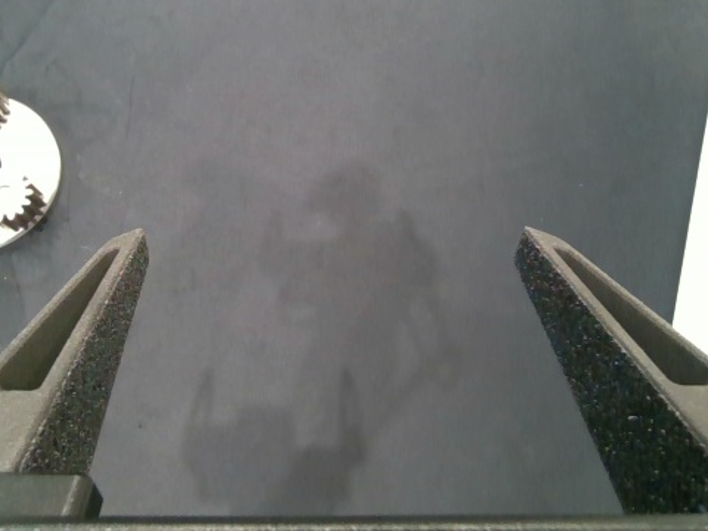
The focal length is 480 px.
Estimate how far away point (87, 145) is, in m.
0.406
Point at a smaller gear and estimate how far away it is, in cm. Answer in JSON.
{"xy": [11, 201], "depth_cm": 35.5}
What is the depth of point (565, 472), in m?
0.367
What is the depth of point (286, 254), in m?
0.394
